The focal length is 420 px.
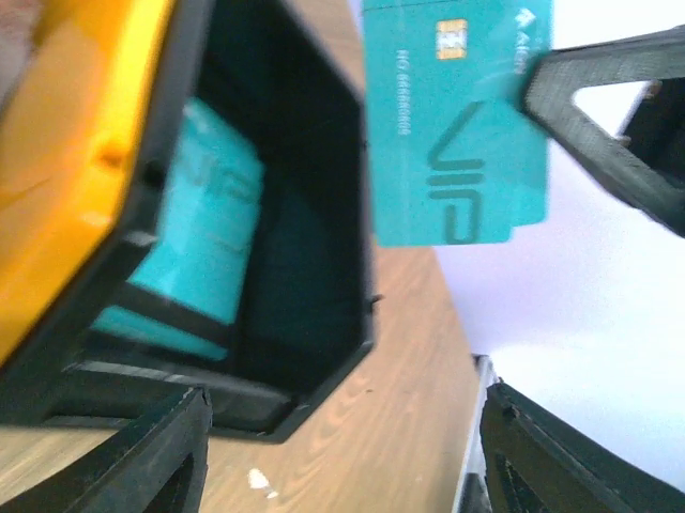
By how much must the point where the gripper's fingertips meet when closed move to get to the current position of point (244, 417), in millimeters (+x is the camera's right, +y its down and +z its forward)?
(-39, 27, 69)

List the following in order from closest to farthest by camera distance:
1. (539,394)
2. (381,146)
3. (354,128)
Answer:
(381,146) → (354,128) → (539,394)

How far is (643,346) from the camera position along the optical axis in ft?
1.747

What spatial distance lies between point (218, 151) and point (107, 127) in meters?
0.128

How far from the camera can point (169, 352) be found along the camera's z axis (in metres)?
0.178

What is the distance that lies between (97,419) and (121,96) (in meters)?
0.090

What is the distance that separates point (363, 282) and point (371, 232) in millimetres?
28

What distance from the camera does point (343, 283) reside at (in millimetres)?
195

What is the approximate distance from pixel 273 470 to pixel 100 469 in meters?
0.179

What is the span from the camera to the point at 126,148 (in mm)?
99

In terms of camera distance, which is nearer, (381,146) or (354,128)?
(381,146)

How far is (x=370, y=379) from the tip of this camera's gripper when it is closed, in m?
0.242

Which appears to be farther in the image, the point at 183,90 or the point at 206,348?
the point at 206,348

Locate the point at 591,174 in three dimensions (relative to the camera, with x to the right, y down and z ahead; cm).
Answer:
(9.3, -3.2, 15.4)

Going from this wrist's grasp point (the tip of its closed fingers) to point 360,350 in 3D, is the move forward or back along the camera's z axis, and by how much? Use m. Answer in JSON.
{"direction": "forward", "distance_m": 0.083}

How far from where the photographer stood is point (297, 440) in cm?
24.1

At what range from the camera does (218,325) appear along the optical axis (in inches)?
7.99

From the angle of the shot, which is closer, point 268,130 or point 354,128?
point 354,128

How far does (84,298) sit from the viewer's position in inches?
3.72

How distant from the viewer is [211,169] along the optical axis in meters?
0.213

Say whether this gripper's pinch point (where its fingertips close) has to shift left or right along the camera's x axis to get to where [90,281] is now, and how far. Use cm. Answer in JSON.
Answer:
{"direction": "left", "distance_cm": 5.7}

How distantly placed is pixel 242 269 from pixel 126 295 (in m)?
0.065

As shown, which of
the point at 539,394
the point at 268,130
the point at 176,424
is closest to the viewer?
the point at 176,424

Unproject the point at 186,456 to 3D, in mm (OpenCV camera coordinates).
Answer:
(-31, 40, 85)

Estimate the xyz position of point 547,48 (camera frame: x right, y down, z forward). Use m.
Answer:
(0.064, -0.066, 0.130)

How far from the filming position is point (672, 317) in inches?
19.86

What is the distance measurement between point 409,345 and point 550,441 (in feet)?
1.135
